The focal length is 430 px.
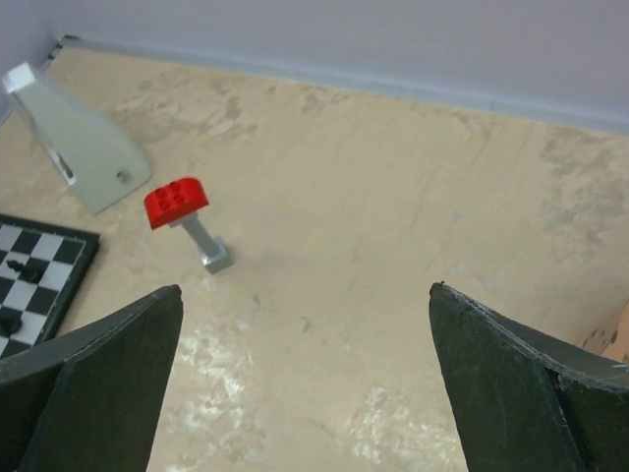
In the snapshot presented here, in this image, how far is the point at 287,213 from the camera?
0.571 m

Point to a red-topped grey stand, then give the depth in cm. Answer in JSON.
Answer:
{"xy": [183, 210], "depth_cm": 41.9}

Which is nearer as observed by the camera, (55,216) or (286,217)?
(286,217)

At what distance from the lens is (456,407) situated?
0.395 feet

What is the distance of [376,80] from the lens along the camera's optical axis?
65.4cm

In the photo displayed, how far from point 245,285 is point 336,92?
13.08 inches

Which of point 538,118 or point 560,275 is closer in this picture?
point 560,275

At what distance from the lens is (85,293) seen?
55.2 cm

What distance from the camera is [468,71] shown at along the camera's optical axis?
597 millimetres

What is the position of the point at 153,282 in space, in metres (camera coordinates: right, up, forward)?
(-0.208, -0.061, 0.548)

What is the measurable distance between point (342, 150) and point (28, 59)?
2.117 feet

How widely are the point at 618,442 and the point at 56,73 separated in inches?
36.62

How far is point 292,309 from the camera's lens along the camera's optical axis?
20.08 inches

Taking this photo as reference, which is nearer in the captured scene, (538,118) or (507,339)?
(507,339)

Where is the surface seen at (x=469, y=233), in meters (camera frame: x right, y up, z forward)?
(0.190, 0.003, 0.527)

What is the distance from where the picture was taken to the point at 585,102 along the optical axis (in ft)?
1.904

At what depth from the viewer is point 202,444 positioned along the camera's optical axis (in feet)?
1.484

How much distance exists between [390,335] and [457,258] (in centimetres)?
12.6
